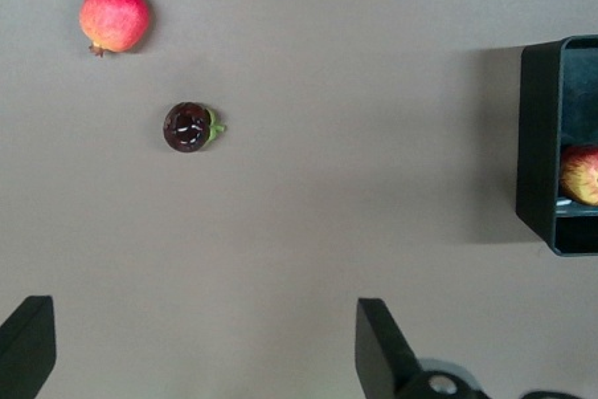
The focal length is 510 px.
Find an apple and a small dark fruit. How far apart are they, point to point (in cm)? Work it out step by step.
Apple: pixel (596, 175), depth ≈ 58.2 cm
Small dark fruit: pixel (189, 126), depth ≈ 61.6 cm
Gap across the image ≈ 47.1 cm
Depth gap = 61.6 − 58.2 = 3.4 cm
Straight-line distance = √(gap across the image² + depth gap²) = √(47.1² + 3.4²) = 47.2 cm
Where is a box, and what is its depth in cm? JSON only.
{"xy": [581, 93], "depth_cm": 63.2}
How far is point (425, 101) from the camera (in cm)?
64.5
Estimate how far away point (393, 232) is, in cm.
67.4
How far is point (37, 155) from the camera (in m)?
0.685
